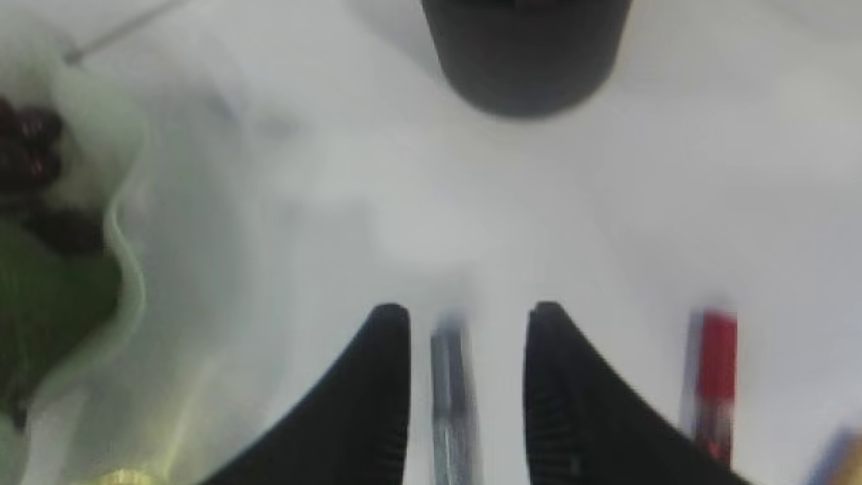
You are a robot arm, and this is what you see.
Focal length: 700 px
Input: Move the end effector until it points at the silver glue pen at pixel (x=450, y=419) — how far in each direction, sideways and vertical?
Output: left by 0.005m / down by 0.107m
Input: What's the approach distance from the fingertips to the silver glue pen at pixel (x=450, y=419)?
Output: approximately 0.113m
